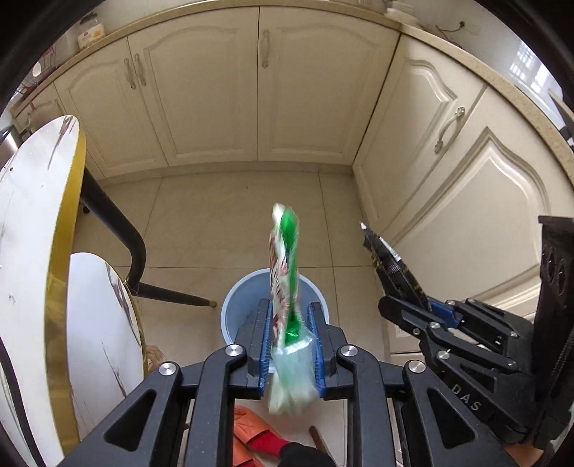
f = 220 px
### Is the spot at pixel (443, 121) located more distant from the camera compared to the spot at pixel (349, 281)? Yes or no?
No.

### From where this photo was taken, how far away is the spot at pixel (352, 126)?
~818 millimetres.

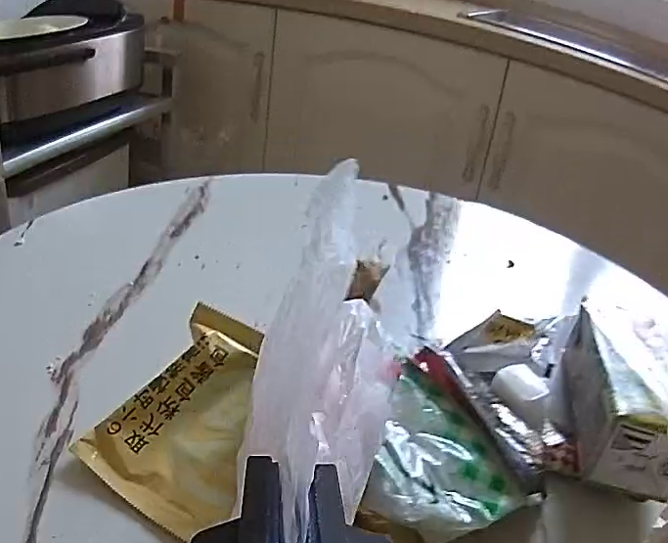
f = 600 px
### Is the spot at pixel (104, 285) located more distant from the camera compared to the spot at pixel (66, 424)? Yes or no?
Yes.

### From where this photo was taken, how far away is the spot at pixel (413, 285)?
~468 millimetres.

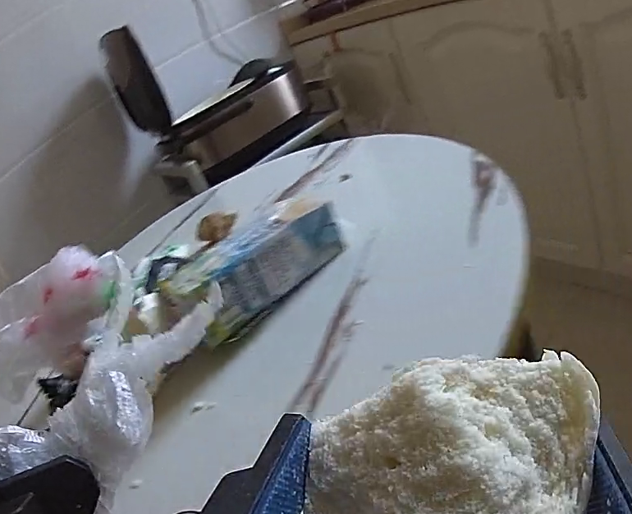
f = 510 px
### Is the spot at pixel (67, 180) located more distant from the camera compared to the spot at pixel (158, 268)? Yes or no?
Yes.

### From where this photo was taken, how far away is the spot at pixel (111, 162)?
~1267 millimetres.

